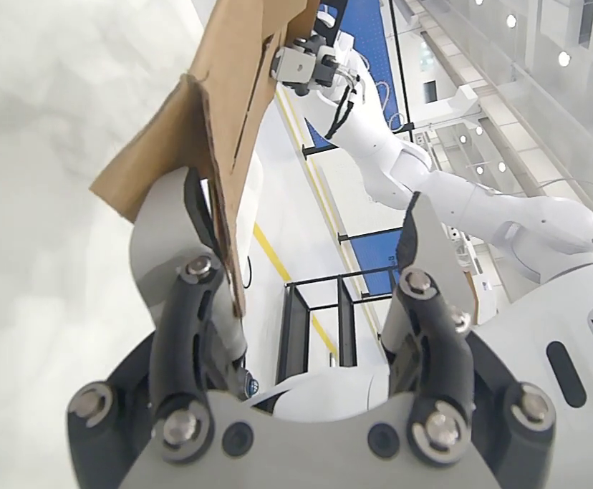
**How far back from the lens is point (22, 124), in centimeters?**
24.3cm.

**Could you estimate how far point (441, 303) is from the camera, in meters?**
0.085m.

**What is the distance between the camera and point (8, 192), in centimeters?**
23.2cm.

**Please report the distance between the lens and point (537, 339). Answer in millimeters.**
404mm.

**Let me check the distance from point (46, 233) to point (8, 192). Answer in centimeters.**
3.8cm.

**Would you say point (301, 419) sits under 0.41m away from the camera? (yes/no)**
No.

